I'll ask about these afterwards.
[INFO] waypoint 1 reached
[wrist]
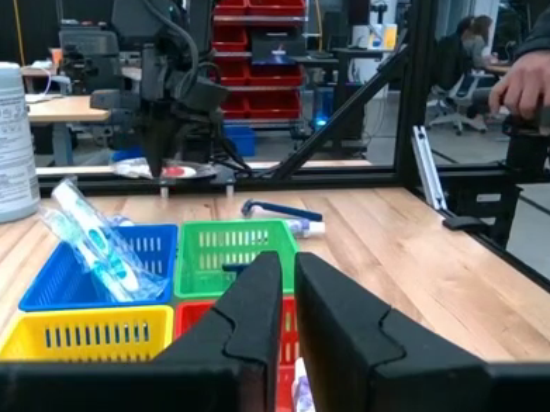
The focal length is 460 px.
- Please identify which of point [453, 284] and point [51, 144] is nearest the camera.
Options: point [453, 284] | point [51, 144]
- point [453, 284]
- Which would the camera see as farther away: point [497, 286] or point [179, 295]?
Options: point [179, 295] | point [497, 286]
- point [497, 286]
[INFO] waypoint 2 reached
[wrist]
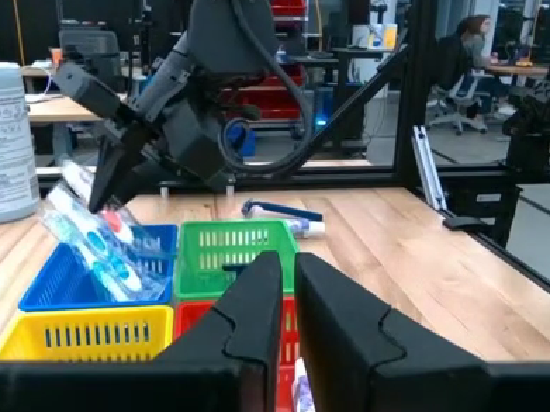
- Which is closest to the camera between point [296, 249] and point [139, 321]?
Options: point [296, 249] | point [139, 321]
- point [139, 321]
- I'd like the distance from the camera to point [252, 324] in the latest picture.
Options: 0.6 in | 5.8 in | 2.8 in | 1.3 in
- 2.8 in
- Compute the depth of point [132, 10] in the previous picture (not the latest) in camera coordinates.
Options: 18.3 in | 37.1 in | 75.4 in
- 18.3 in
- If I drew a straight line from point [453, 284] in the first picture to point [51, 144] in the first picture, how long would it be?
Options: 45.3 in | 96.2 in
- 96.2 in
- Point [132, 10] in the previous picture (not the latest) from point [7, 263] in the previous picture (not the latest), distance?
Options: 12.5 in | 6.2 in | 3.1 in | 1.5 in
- 12.5 in
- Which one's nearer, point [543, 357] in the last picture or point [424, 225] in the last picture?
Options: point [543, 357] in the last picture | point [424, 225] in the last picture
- point [543, 357] in the last picture
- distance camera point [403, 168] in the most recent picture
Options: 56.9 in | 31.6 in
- 31.6 in
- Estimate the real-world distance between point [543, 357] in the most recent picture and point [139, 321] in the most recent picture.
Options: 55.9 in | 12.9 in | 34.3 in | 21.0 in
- 12.9 in
